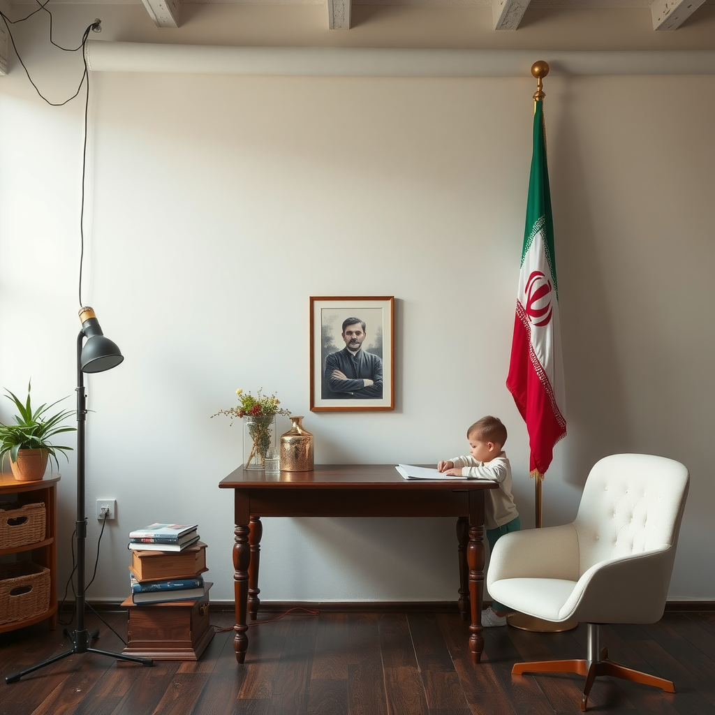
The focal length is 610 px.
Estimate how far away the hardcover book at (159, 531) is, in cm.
261.5
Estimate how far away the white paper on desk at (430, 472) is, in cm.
267.4
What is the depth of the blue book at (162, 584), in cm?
257.2
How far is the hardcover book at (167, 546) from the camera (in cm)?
259.6
